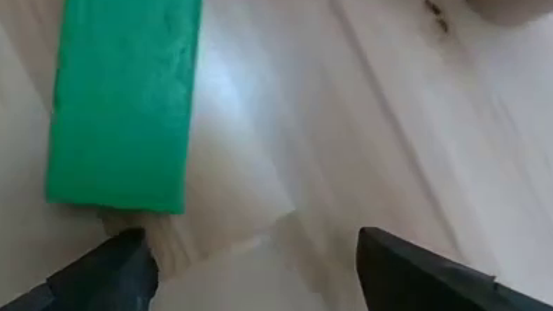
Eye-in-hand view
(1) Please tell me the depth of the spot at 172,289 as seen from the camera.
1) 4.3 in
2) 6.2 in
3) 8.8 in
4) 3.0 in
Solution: 1) 4.3 in
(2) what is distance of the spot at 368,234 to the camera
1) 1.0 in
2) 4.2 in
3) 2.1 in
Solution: 2) 4.2 in
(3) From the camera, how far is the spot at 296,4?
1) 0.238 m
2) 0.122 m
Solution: 2) 0.122 m
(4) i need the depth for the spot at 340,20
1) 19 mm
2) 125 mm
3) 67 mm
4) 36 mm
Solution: 2) 125 mm
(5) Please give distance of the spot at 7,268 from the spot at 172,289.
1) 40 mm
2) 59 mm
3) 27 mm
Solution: 1) 40 mm
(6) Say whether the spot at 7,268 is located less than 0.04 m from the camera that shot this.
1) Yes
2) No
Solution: 2) No
